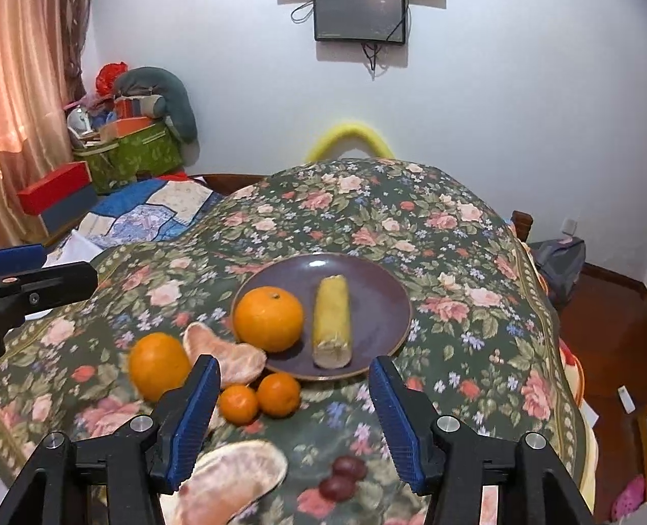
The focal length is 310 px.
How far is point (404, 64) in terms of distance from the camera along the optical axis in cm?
117.4

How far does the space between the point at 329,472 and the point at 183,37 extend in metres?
1.901

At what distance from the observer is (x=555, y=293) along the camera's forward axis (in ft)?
3.610

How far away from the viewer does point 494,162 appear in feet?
4.296

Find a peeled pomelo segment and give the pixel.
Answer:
(225, 354)

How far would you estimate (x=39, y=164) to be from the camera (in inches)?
43.64

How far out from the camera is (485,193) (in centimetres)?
141.3

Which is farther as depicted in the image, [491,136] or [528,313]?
[491,136]

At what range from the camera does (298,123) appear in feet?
4.788

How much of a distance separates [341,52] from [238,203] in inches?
40.24

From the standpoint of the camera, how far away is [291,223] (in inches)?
23.24

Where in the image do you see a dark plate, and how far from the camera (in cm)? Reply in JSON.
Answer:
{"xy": [377, 300], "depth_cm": 35.1}

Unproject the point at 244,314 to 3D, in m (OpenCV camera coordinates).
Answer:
(-0.072, 0.047, 0.278)

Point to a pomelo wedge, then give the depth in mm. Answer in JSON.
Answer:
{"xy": [225, 493], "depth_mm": 165}

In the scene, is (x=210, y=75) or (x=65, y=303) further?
(x=210, y=75)

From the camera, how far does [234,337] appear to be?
313 mm

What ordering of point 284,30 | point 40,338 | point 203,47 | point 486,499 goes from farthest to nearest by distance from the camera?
point 203,47 → point 284,30 → point 40,338 → point 486,499

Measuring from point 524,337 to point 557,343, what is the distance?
106 millimetres

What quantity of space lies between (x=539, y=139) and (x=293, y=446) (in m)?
1.610

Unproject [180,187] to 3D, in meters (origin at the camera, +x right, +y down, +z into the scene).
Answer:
(-0.495, -0.273, 1.007)
